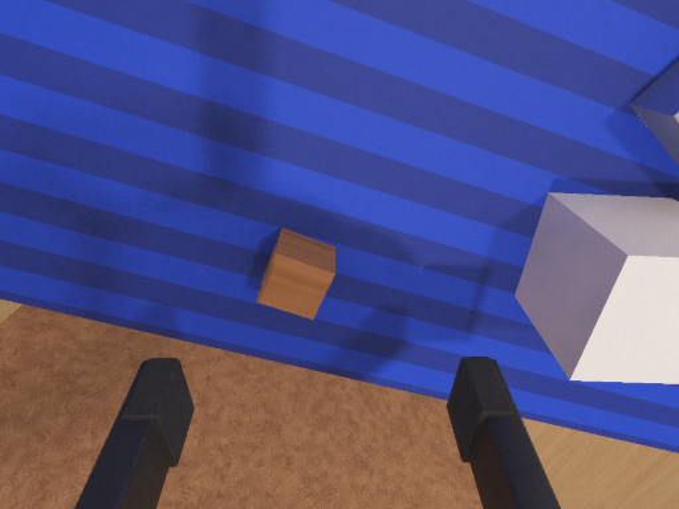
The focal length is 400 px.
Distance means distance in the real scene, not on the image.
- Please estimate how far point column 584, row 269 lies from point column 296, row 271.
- Approx. 0.09 m.
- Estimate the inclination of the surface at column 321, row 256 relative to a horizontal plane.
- Approx. 90 degrees.
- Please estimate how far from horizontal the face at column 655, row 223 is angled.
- Approx. 90 degrees.
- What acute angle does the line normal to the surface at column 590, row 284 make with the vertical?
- Approx. 90 degrees.
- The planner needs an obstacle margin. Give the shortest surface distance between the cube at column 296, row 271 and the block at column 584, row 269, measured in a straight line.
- Approx. 0.07 m.
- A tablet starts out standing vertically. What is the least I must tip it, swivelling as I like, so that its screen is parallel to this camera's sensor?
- Approx. 60 degrees.
